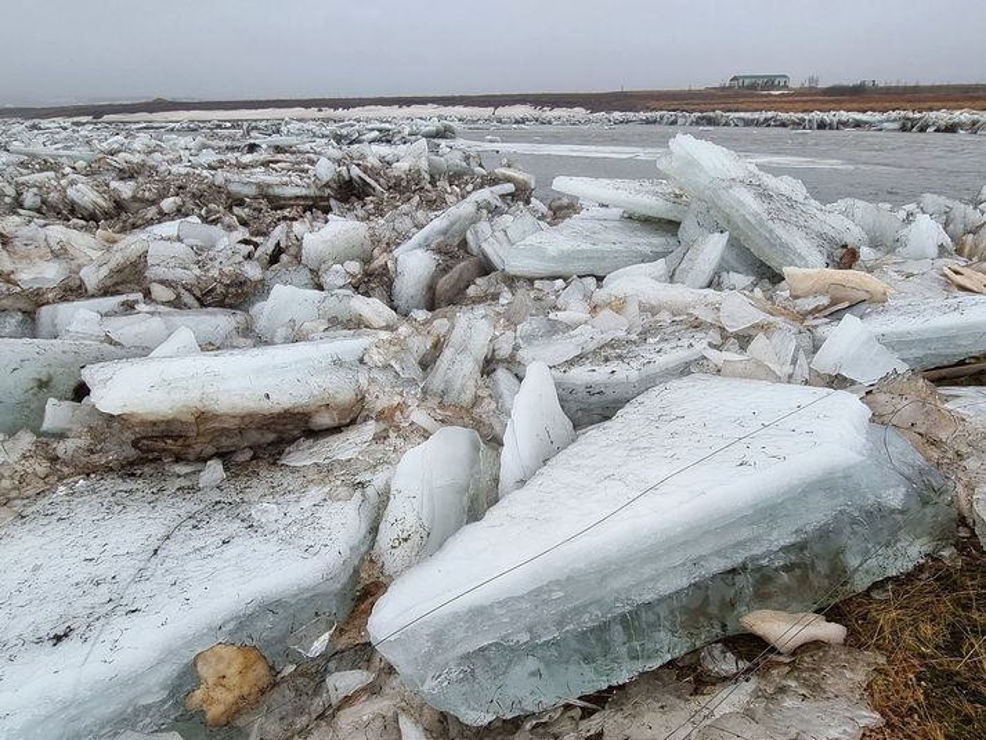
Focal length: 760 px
Guess how far the broken ice chunk at (x=660, y=542) is from the lens. Measure in meters. No need to be exact.
2.5
